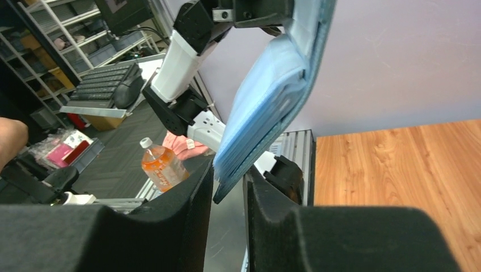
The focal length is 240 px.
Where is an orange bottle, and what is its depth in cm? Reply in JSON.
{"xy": [163, 166], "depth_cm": 70.8}
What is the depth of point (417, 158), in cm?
56.9
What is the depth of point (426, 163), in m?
0.552
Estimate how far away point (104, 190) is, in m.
2.491
